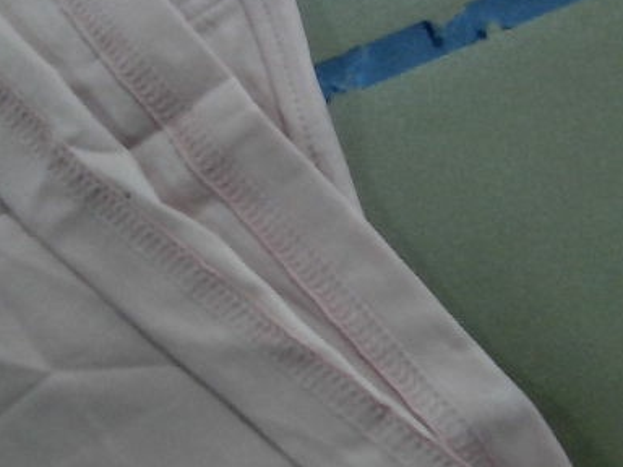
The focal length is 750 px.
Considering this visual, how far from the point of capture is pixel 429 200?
0.550 feet

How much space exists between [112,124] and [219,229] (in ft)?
0.12

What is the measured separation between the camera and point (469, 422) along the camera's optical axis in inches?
6.08

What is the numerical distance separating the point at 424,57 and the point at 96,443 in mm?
113

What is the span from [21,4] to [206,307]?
88 millimetres

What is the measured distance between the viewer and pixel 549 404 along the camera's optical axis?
15.8 centimetres

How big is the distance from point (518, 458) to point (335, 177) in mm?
70

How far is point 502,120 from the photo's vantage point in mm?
169

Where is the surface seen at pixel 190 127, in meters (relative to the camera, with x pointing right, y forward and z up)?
(-0.028, 0.172, 0.024)

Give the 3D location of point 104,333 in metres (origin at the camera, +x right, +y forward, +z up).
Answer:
(-0.046, 0.165, -0.022)

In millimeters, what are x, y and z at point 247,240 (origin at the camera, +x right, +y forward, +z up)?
(-14, 167, -2)

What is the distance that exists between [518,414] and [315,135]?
7.3 cm

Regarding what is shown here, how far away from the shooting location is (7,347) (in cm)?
16.7

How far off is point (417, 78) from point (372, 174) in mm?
25

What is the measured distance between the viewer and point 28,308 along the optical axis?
0.17 metres

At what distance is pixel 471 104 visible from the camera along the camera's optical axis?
17.1 centimetres

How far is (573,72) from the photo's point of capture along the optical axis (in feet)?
0.56

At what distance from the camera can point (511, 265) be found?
0.537ft
